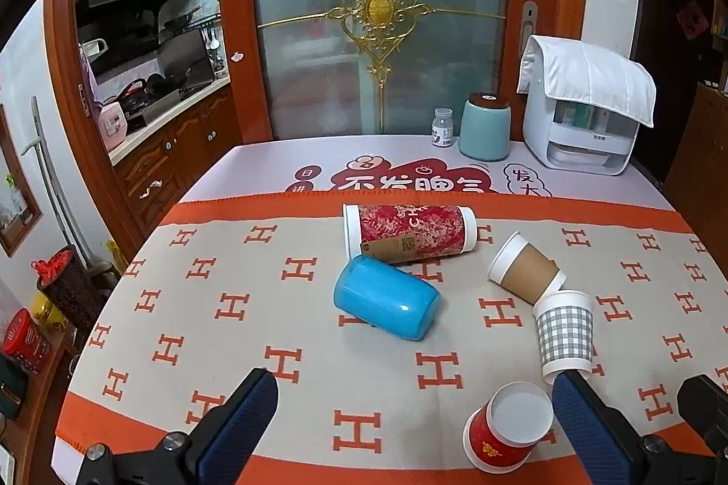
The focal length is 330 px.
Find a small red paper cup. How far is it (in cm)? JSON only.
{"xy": [499, 436], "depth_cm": 22.4}
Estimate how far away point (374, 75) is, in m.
0.71
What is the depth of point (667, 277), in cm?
44.3
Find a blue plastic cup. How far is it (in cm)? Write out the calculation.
Location: (373, 290)
Endpoints: (373, 325), (399, 270)
Span in the image = √((399 - 373)² + (325 - 270)²) = 61 px
True span ≈ 6.6 cm
Distance = focal length · true span / span in the image = 330 · 6.6 / 61 = 35.7 cm
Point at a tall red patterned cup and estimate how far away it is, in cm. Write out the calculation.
Location: (384, 232)
Endpoints: (345, 234), (476, 234)
Span in the image = 476 - 345 = 131 px
True span ≈ 17.2 cm
Distance = focal length · true span / span in the image = 330 · 17.2 / 131 = 43.3 cm
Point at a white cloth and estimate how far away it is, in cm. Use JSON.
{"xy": [579, 71], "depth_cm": 49.0}
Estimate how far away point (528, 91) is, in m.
0.68
